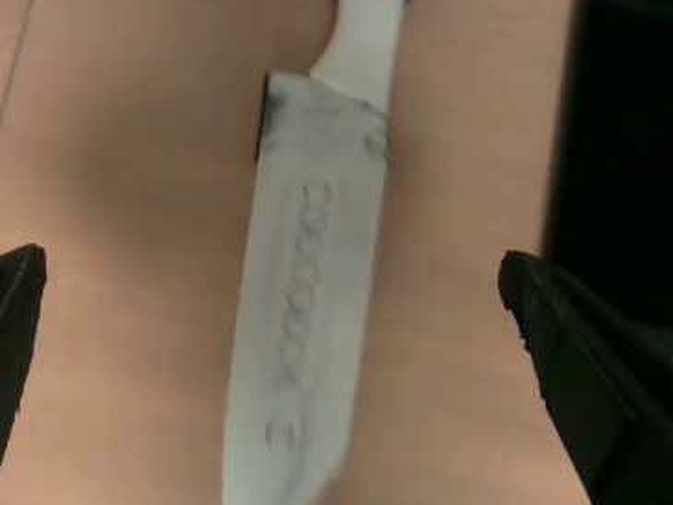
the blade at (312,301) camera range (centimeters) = 19.1
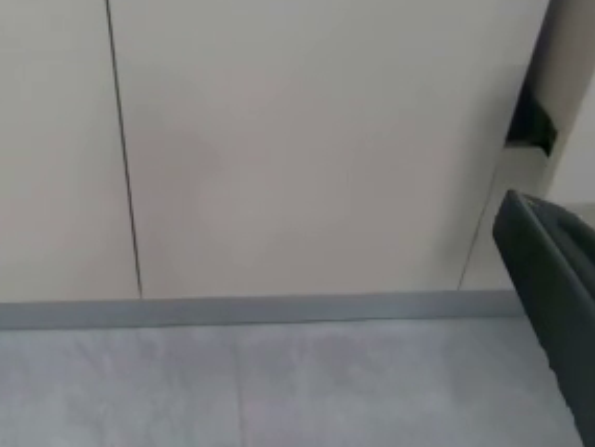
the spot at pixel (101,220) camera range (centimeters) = 76.9
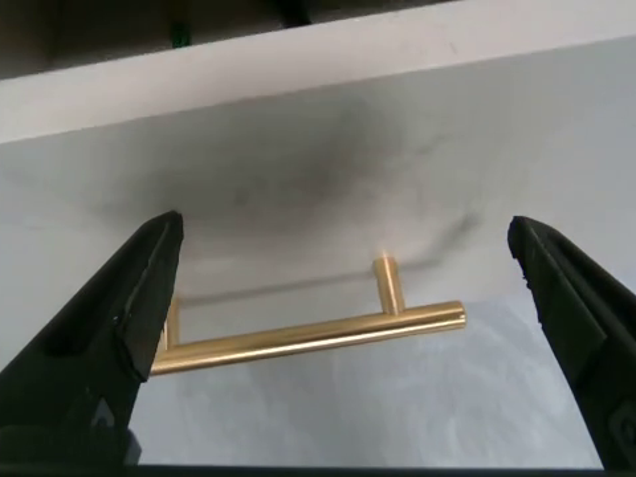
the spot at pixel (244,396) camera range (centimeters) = 62.3
